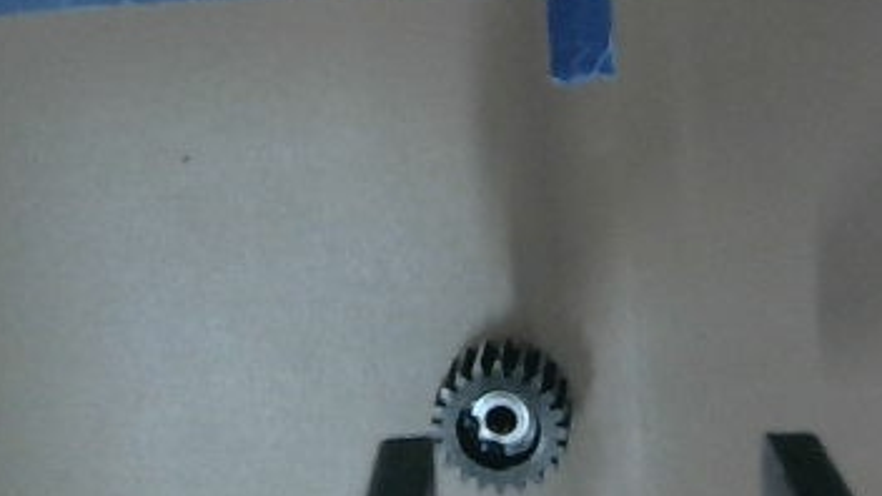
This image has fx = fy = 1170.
How wide is the small bearing gear @ (x=502, y=409) where the fingers would close on it in centimetres? Tell me briefly.
About 2.2 cm.

